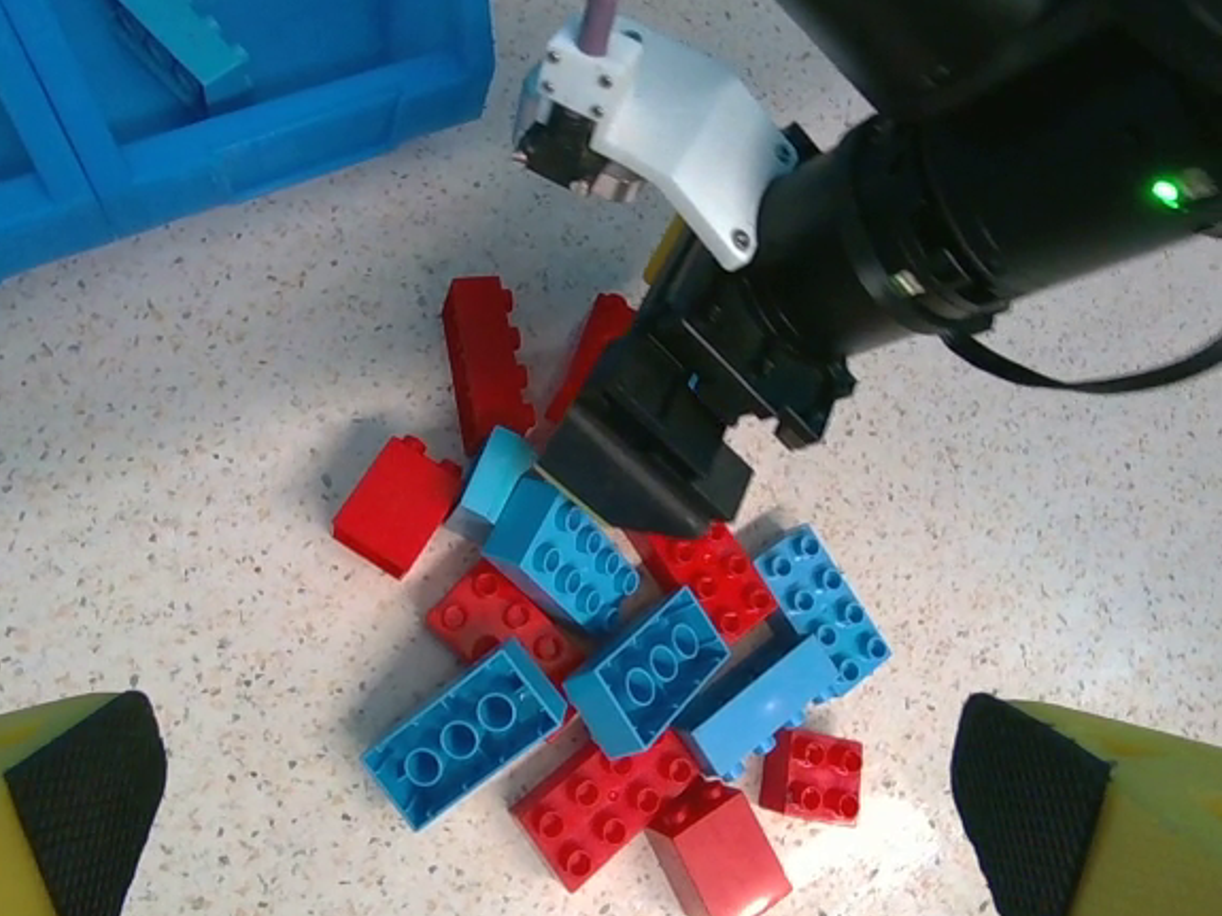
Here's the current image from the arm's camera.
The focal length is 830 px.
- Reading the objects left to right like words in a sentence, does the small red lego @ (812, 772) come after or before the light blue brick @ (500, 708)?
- after
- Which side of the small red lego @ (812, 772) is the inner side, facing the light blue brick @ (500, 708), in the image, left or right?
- left
